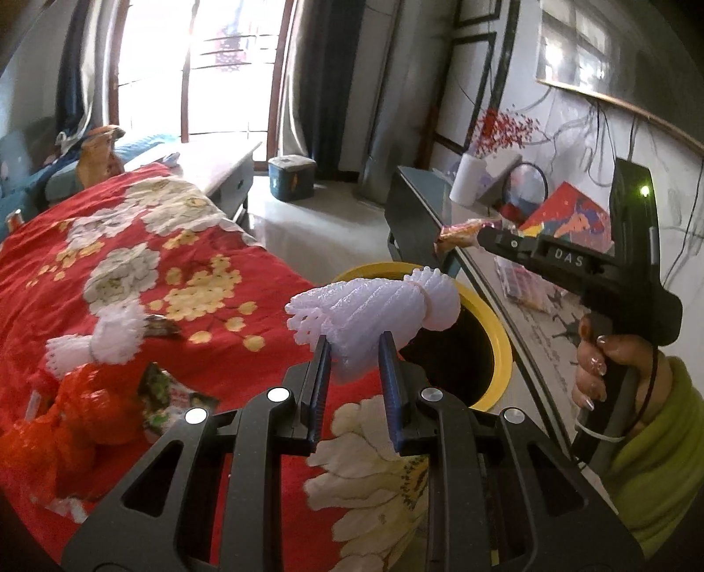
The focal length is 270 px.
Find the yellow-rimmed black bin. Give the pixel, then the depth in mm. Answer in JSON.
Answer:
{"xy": [502, 352], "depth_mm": 326}

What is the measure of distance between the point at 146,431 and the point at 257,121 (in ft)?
7.762

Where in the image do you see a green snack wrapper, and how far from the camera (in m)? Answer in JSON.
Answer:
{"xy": [172, 396], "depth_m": 0.146}

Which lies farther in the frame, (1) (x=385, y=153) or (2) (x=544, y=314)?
(1) (x=385, y=153)

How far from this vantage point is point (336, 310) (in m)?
0.116

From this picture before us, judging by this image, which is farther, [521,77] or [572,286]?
[521,77]

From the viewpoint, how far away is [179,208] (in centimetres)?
33.8

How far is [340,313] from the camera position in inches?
4.50

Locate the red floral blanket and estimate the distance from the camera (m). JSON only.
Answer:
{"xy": [132, 247], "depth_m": 0.260}

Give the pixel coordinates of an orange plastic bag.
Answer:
(75, 418)

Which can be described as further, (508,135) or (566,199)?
(508,135)

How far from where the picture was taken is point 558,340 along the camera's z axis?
0.467 metres

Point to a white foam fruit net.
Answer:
[374, 308]

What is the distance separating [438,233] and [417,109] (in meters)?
1.150

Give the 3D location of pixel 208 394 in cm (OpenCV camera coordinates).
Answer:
(-10.4, 8.3, 16.4)

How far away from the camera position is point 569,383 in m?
0.382

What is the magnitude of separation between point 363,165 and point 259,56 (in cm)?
128.8

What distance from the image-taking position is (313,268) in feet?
4.056

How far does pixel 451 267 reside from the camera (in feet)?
2.532

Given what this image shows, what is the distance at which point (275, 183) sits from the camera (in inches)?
65.21

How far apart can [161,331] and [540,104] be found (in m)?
1.294

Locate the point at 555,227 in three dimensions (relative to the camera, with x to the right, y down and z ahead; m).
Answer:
(0.651, -0.168, 0.673)
